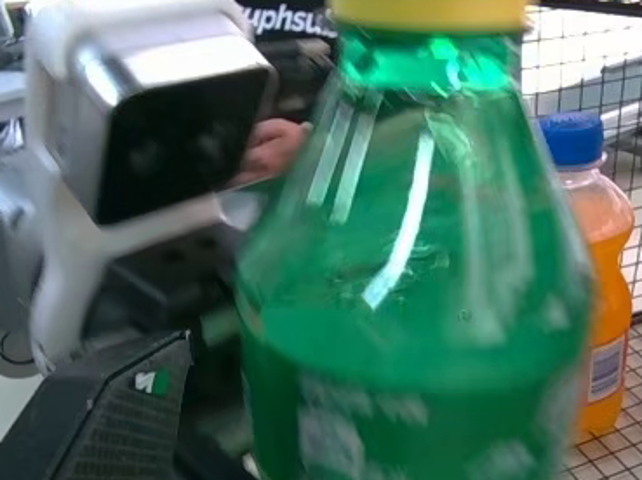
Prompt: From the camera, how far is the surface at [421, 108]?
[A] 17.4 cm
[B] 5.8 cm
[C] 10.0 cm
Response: C

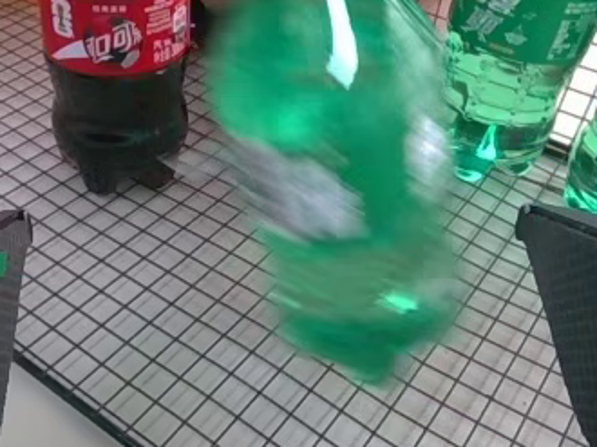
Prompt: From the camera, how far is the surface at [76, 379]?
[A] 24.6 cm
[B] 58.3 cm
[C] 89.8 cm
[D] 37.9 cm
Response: A

